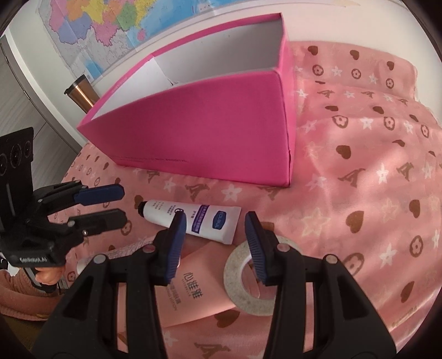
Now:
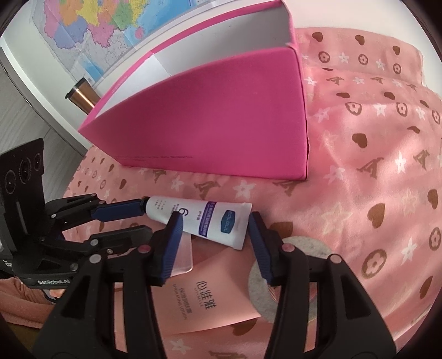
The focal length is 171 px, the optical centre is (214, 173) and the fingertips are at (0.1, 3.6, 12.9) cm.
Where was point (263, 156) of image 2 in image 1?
[249, 163]
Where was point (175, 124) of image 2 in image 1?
[171, 131]
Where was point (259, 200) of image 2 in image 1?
[245, 203]
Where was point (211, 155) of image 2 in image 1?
[202, 160]
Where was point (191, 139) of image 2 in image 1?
[184, 145]
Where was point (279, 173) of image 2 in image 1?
[264, 179]
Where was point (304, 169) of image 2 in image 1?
[287, 177]
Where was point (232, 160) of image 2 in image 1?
[222, 166]
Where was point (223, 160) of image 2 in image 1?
[213, 165]
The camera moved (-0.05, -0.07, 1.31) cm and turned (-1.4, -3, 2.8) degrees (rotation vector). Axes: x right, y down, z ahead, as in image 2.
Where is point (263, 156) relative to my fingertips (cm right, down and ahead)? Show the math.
Same point in image 1: (249, 163)
Lens distortion: small
Without the rotation = (249, 163) rotated by (1.4, 3, -2.8) degrees = (258, 157)
Disparity in x = 258 - 263 = -5 px, too small to triangulate
Depth ≈ 11.3 cm
Right of the camera ≈ 3.4 cm
Down from the camera ≈ -1.2 cm
Offset = (right, down, depth) - fingertips = (3.4, -1.2, 11.3) - (0.1, 3.6, 12.9) = (3.3, -4.8, -1.6) cm
Between the fingers? no
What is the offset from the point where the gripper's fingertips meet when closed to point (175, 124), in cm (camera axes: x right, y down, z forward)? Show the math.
Same point in image 1: (171, 131)
Lens distortion: small
Without the rotation = (171, 131) rotated by (1.4, 3, -2.8) degrees = (178, 129)
Disparity in y = 129 - 124 = 5 px, too small to triangulate
Depth ≈ 11.2 cm
Right of the camera ≈ -2.7 cm
Down from the camera ≈ -3.4 cm
Offset = (right, down, depth) - fingertips = (-2.7, -3.4, 11.2) - (0.1, 3.6, 12.9) = (-2.8, -7.0, -1.7) cm
Between the fingers? no
